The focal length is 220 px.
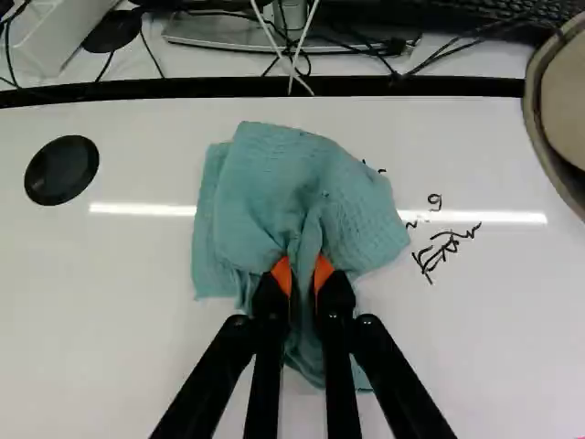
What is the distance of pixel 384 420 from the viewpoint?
0.178 m

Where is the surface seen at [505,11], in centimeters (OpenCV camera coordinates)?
(26.5, -28.1, 26.1)

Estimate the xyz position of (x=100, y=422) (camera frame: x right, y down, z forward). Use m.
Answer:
(-0.171, 0.165, 0.177)

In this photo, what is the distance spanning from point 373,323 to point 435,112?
0.267 metres

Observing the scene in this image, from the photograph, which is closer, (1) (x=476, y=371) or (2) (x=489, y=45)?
(1) (x=476, y=371)

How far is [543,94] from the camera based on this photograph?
0.253 m

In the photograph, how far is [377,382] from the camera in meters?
0.103

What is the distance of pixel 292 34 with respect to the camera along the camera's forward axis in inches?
10.61

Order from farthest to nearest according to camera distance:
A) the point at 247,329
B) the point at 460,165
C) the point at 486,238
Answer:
the point at 460,165 > the point at 486,238 > the point at 247,329

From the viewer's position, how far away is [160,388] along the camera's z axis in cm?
18.4

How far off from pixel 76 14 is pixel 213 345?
450mm

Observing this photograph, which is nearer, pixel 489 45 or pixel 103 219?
pixel 103 219

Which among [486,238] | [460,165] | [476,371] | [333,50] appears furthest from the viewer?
[333,50]

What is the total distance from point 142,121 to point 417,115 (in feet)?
1.082

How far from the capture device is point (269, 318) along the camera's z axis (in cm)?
12.7

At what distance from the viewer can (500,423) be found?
6.91 inches

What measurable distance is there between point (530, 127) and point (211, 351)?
1.294ft

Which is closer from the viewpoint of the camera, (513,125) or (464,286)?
(464,286)

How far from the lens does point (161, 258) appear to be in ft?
0.705

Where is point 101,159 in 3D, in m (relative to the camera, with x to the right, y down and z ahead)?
(-0.227, -0.079, 0.245)

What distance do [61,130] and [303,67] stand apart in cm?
30.6

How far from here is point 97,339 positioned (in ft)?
0.639
